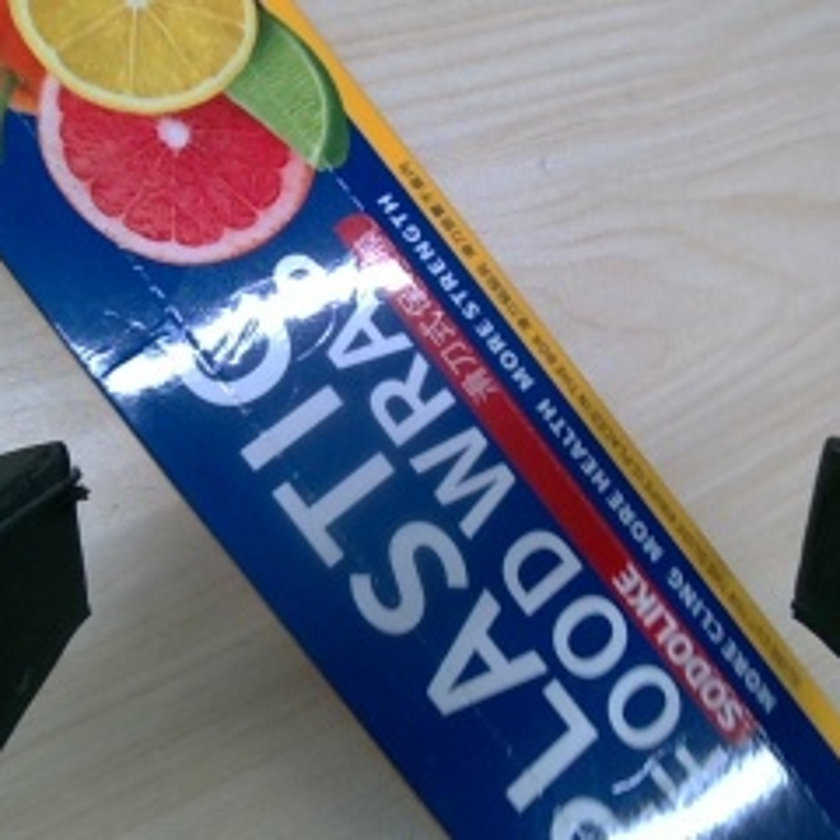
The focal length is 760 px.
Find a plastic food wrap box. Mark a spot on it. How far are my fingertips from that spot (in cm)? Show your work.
Where the fingertips would meet: at (429, 470), depth ≈ 11.4 cm
Plastic food wrap box: at (334, 376), depth ≈ 9.4 cm
Ahead = object depth - fingertip depth = 9.4 - 11.4 = -2.0 cm
Right of the fingertips ≈ -1.3 cm
Down from the fingertips ≈ -1.3 cm
Distance = sqrt(ahead^2 + right^2 + down^2) = sqrt((-2.0)^2 + (-1.3)^2 + (-1.3)^2) = 2.7 cm
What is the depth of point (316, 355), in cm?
9.3
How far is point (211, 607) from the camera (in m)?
0.137
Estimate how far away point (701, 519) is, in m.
0.163
